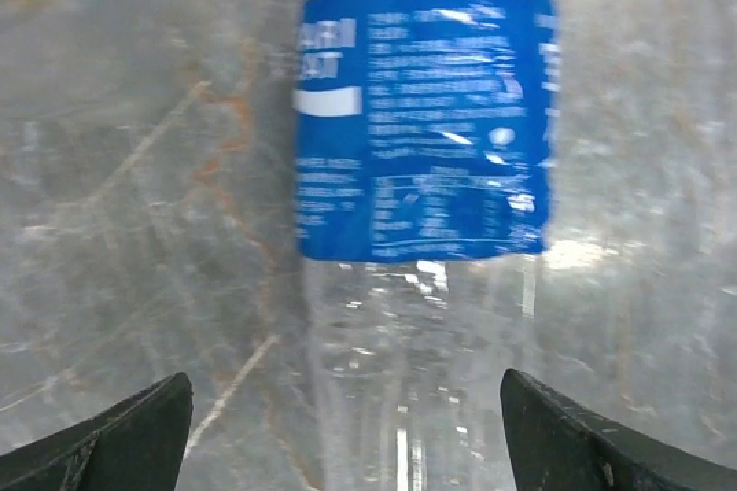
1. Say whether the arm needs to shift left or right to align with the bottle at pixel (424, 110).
right
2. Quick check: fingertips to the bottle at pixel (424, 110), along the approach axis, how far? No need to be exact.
3 centimetres
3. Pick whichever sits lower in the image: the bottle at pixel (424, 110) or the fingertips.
the fingertips
